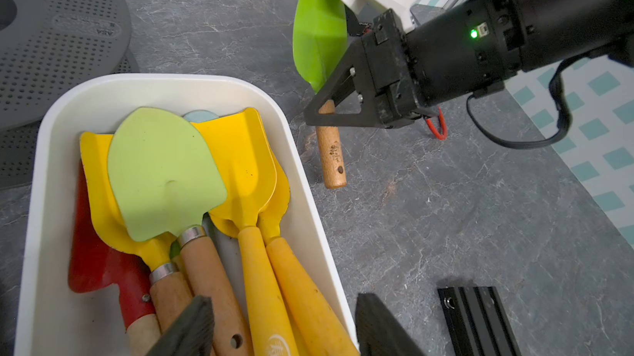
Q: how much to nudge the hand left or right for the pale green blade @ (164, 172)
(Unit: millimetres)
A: Approximately 87 millimetres to the left.
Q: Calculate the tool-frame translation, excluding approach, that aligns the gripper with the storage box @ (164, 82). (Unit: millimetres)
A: Move 87 millimetres to the left and 52 millimetres up.
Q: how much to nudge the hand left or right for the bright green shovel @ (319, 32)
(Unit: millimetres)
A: Approximately 38 millimetres to the right.
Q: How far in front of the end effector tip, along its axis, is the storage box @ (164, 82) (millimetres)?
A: The storage box @ (164, 82) is 136 millimetres ahead.
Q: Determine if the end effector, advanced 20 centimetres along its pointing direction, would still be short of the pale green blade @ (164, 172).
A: No
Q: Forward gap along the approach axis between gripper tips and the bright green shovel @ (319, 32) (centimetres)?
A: Estimated 22 centimetres.
